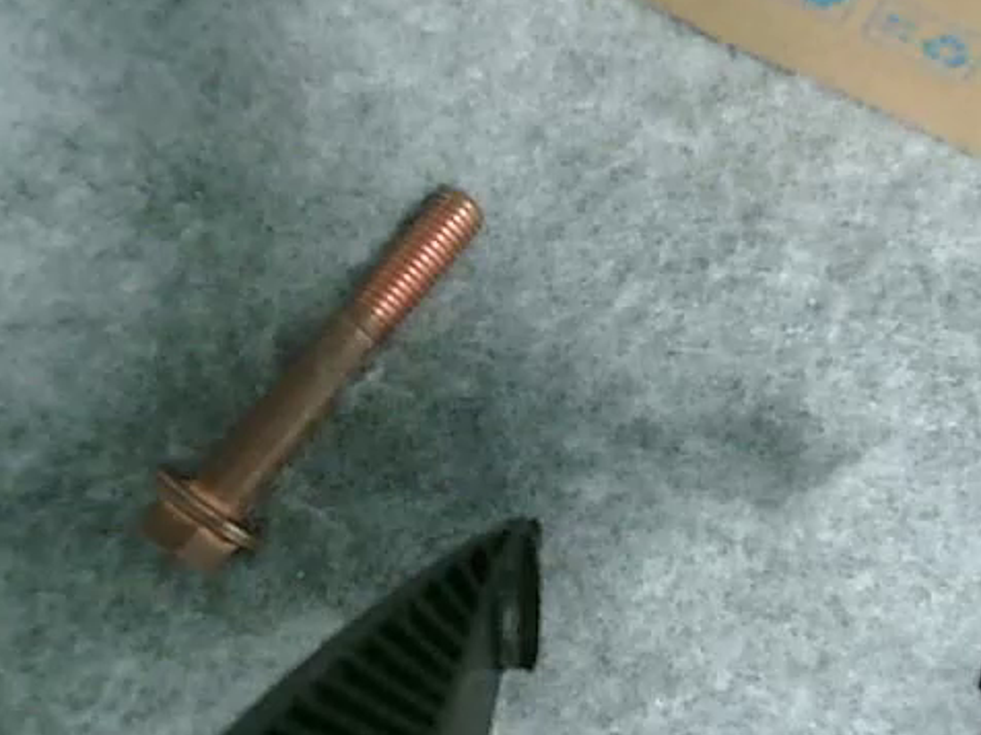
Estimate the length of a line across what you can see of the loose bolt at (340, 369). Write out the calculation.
Real span ≈ 7.2 cm
Opposite edges: (167, 549), (478, 228)
Span in the image = √((478 − 167)² + (549 − 228)²) = 447 px
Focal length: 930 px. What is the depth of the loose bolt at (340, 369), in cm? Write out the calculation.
Distance from the camera = focal length × real span ÷ span in the image = 930 × 7.2 ÷ 447 = 15.0 cm
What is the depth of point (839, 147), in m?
0.17
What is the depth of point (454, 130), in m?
0.17
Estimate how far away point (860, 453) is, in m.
0.16
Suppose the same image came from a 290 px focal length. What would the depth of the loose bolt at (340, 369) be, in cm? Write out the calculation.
Distance from the camera = focal length × real span ÷ span in the image = 290 × 7.2 ÷ 447 = 4.7 cm
